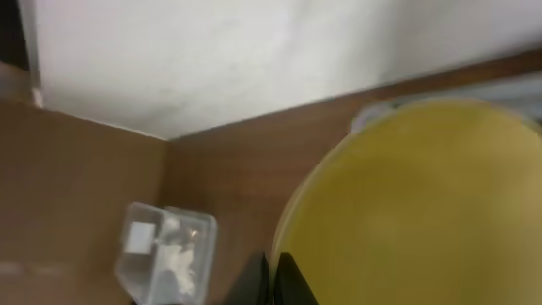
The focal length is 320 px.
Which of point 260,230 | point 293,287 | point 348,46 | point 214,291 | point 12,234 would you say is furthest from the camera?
point 12,234

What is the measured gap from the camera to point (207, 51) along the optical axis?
0.389 metres

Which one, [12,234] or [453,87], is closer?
[453,87]

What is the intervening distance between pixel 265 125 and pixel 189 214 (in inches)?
12.06

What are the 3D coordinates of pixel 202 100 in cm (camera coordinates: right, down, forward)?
(-12.4, -9.4, 57.1)

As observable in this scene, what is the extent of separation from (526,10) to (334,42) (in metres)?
0.158

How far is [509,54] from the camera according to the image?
0.276 meters

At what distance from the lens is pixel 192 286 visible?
642mm

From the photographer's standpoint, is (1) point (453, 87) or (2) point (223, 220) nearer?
(1) point (453, 87)

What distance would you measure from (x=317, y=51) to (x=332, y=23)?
0.054 m

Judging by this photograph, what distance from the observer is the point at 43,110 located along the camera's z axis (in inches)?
31.42

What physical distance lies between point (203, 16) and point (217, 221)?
427 millimetres

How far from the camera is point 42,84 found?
61.6 cm

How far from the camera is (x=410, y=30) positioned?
289 millimetres

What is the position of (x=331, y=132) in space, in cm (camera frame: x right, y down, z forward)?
(8.3, -2.7, 43.3)

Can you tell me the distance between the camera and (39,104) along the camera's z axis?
78.3cm

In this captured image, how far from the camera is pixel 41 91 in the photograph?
67.0cm

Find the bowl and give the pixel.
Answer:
[428,221]
